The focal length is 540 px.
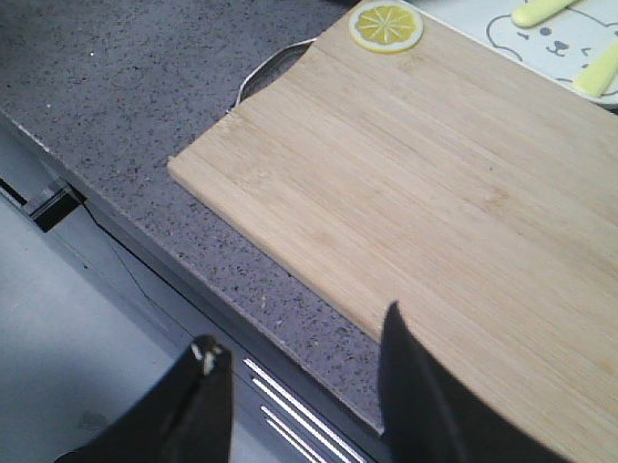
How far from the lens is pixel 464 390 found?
0.088m

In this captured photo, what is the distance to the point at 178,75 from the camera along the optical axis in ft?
1.419

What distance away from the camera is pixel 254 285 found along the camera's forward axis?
345 mm

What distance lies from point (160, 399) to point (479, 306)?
26.8cm

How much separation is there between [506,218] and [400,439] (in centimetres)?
28.0

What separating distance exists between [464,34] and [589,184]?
154 mm

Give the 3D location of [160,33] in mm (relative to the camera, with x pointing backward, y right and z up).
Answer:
(-455, -125, 166)

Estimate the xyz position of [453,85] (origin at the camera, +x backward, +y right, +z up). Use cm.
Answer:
(-40.7, 10.7, 10.8)

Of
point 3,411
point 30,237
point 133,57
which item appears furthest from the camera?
point 30,237

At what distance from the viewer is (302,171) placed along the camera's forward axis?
370 mm

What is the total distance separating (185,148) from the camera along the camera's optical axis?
1.245ft

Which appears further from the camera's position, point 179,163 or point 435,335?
point 179,163

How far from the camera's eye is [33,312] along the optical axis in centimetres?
121.1

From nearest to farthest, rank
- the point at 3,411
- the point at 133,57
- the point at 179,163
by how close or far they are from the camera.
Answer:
the point at 179,163
the point at 133,57
the point at 3,411

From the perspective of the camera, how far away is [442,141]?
1.254 feet

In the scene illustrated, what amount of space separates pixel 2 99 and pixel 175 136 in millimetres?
144

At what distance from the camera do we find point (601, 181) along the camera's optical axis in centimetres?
36.6

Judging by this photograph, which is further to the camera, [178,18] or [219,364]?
[178,18]

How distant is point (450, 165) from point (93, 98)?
274 mm

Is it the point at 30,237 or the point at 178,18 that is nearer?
the point at 178,18

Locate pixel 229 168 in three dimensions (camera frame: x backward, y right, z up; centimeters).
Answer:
(-37.1, -5.4, 4.3)

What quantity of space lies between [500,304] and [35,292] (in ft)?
3.847

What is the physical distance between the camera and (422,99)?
401mm
